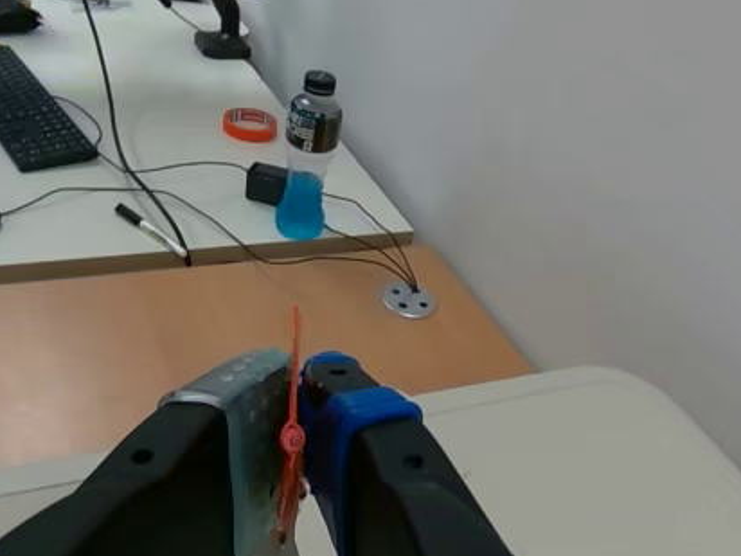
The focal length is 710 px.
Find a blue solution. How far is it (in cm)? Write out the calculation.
Location: (303, 206)
Edge pixels: (301, 171), (301, 240)
Span in the image = 240 - 171 = 69 px
Physical span: about 9.5 cm
Distance = focal length * physical span / span in the image = 710 * 9.5 / 69 = 97.8 cm
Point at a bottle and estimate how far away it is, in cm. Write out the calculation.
Location: (313, 114)
Edge pixels: (298, 237), (322, 72)
Span in the image = sqrt((322 - 298)^2 + (237 - 72)^2) = 167 px
Physical span: about 22.6 cm
Distance = focal length * physical span / span in the image = 710 * 22.6 / 167 = 96.1 cm
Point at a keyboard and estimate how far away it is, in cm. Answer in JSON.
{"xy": [38, 134], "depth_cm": 104.0}
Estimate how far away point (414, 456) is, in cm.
9.2
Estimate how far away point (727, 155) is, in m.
0.61
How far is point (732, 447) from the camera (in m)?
0.66
